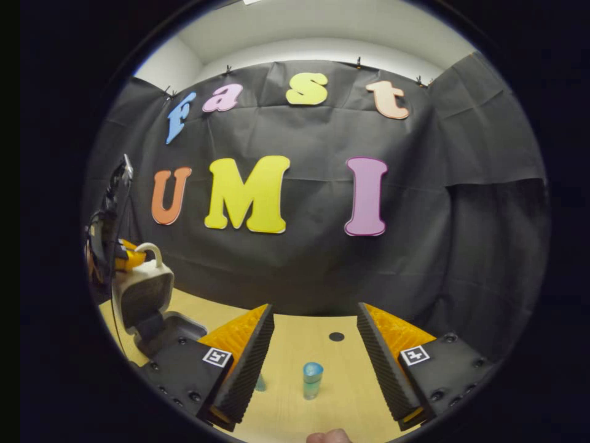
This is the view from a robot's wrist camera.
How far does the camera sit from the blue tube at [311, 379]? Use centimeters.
25.4cm
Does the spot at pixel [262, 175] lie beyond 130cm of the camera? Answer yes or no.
No
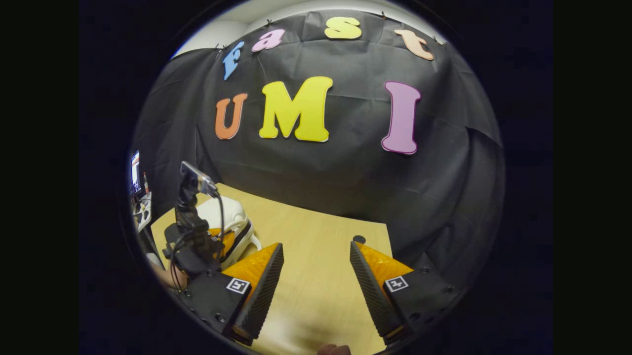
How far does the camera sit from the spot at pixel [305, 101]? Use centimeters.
60.2cm
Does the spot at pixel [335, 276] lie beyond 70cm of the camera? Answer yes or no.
No
